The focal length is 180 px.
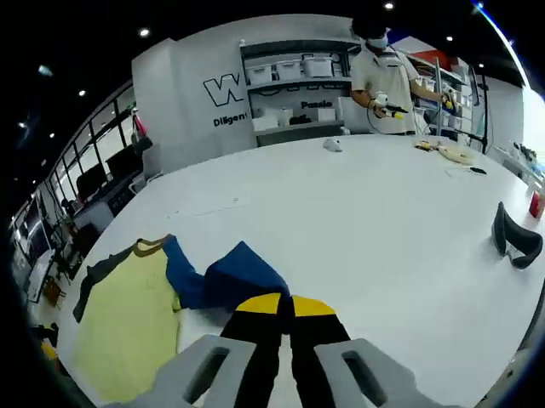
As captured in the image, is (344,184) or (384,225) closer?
(384,225)

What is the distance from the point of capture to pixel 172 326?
0.631ft

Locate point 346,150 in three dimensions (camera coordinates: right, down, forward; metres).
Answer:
(0.272, -0.271, 0.709)

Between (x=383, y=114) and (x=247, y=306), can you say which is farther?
(x=383, y=114)

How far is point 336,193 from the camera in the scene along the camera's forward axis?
43.3 cm

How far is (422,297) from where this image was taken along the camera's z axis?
0.571 ft

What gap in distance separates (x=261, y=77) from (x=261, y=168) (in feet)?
5.332

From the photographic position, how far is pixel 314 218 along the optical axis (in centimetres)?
36.5

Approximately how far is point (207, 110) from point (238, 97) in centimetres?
47.5

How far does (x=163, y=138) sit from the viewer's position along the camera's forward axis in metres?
1.987

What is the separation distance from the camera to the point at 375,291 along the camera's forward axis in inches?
8.13

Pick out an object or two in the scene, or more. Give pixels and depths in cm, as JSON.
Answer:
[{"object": "blue sleeve", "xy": [234, 275], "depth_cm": 12.8}]

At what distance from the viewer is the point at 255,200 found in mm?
469

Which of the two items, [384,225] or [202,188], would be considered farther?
[202,188]

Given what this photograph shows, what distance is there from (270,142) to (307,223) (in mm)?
2209

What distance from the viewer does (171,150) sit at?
980 mm

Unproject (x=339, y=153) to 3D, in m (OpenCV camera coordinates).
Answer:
(0.232, -0.248, 0.688)

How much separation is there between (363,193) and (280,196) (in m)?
0.210
